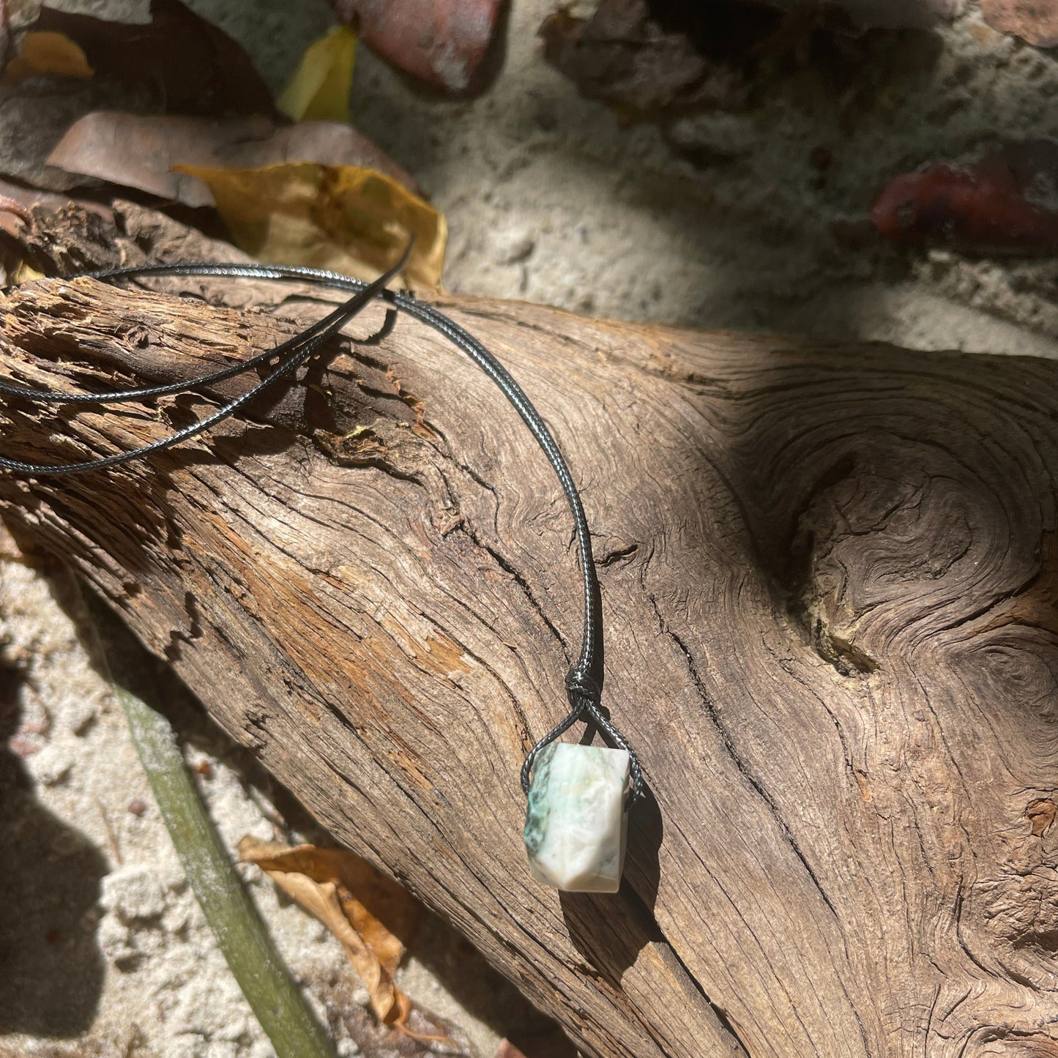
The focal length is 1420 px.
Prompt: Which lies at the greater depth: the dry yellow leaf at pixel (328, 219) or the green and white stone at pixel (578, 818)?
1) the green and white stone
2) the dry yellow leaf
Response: 2

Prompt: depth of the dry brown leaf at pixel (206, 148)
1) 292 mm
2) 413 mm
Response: 1

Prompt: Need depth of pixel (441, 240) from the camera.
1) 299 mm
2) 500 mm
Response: 1

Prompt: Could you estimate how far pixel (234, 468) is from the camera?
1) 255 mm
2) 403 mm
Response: 1

